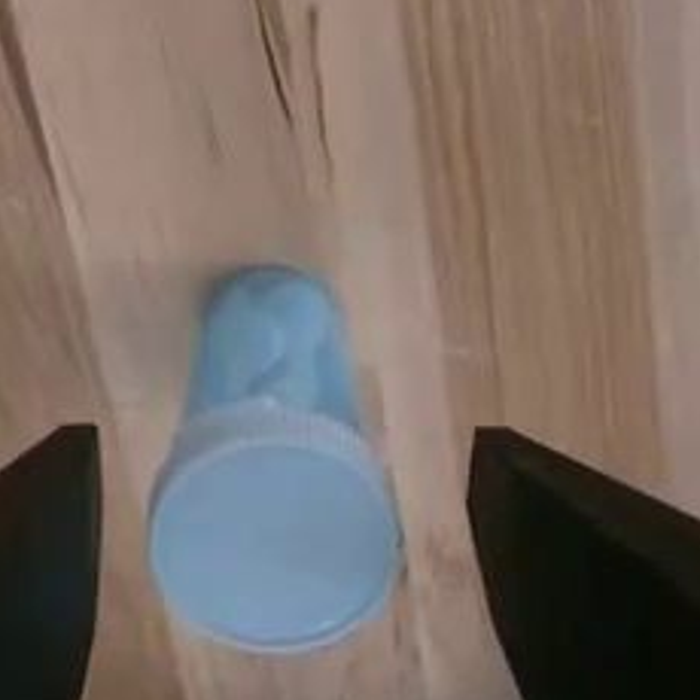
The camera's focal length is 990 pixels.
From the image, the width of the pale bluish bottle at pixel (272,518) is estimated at 2.1 centimeters.
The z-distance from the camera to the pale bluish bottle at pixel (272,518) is 10.2 centimeters.
